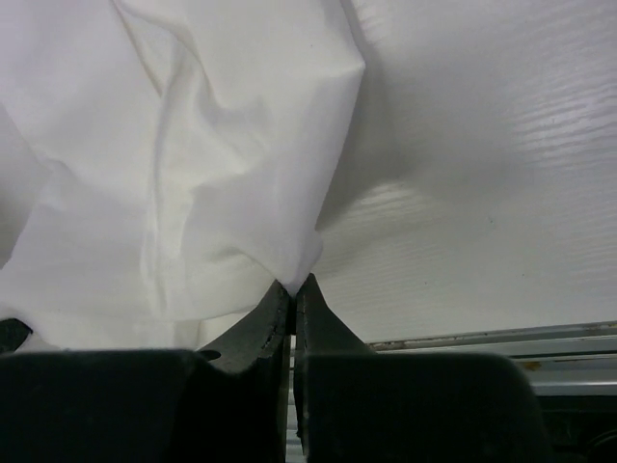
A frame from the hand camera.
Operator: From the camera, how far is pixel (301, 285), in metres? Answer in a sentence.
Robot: The estimated depth of pixel (301, 285) from the camera is 0.131 metres.
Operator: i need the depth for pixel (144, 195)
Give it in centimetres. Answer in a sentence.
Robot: From the lens, pixel (144, 195) is about 23.7 centimetres away.
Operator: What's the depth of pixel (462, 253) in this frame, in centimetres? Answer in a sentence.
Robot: Pixel (462, 253) has a depth from the camera of 19.1 centimetres.
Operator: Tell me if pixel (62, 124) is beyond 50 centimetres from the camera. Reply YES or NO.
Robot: NO.
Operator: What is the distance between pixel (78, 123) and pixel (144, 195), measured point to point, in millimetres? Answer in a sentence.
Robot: The 3D distance between pixel (78, 123) and pixel (144, 195) comes to 60 millimetres.
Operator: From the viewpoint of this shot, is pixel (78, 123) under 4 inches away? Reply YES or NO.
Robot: NO.
